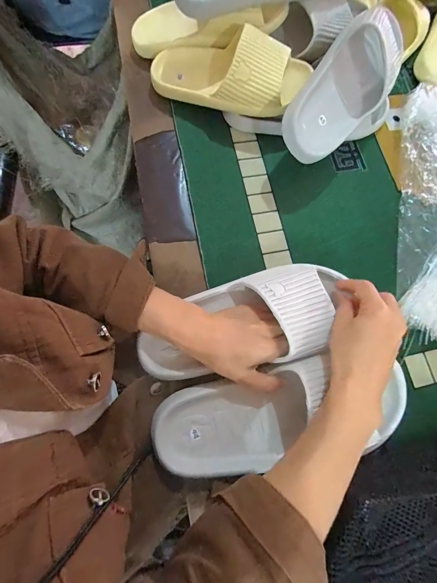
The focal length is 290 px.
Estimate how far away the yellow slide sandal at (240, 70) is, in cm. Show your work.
Edge pixels: (160, 52), (302, 86)
True span ≈ 20.9 cm
Span in pixels = √((302 - 160)² + (86 - 52)²) = 146 px
Depth = focal length × true span / span in pixels = 290 × 20.9 / 146 = 41.5 cm
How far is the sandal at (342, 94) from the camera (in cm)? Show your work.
Edge pixels: (397, 21), (298, 161)
True span ≈ 23.4 cm
Span in pixels = √((397 - 298)² + (161 - 21)²) = 171 px
Depth = focal length × true span / span in pixels = 290 × 23.4 / 171 = 39.7 cm
